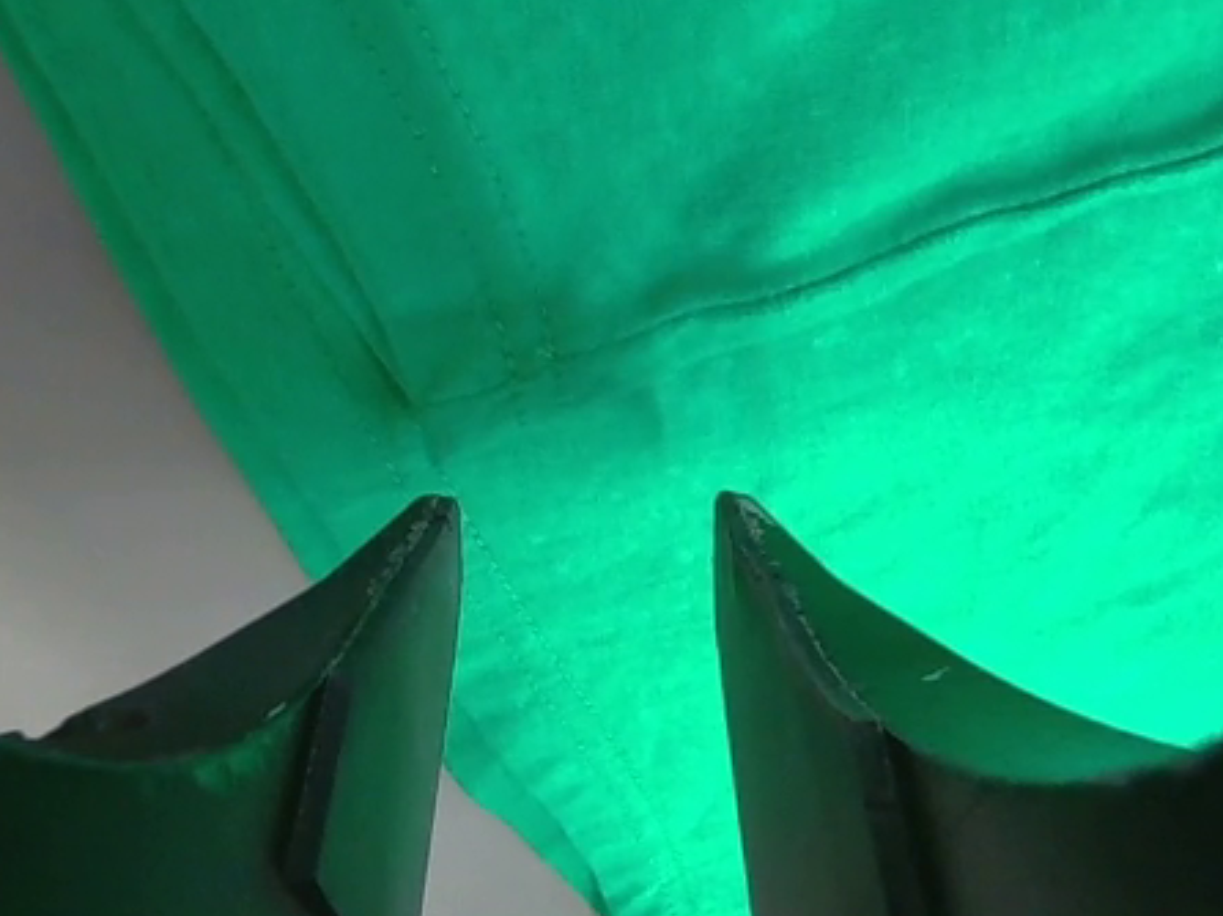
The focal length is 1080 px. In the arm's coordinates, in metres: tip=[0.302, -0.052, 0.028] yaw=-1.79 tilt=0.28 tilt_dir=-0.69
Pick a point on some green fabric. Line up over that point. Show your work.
Green fabric: at (895, 133)
Spot straight below the gripper: (571, 455)
Gap right in the image ≈ 0.041 m
Gap up in the image ≈ 0.050 m
Image right, in the arm's axes = (cos(yaw), sin(yaw)) = (cos(-1.79), sin(-1.79)) = (-0.217, -0.976)
Image up, in the arm's axes = (-sin(yaw), cos(yaw)) = (0.976, -0.217)
Move = gap right × image right + gap up × image up = 0.041 × (-0.217, -0.976) + 0.050 × (0.976, -0.217) = (0.040, -0.051) m
New position = tip + move = (0.302, -0.052) + (0.040, -0.051) = (0.342, -0.103) m
Length of the move = √(0.040² + (-0.051)²) = 0.065 m
Lined up before the move (within 0.02 m)? 0.065 ≥ 0.02, so no
